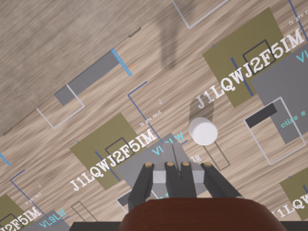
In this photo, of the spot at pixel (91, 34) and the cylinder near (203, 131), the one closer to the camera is the cylinder near (203, 131).
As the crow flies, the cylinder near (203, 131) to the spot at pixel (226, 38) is 113 mm.
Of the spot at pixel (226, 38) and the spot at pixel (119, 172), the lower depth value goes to the spot at pixel (226, 38).
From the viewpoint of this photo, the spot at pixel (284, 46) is 186 mm away.
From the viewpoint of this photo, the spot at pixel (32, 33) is 741 mm away.
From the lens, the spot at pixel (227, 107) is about 202 mm away.
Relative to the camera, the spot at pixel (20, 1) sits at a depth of 712 mm.
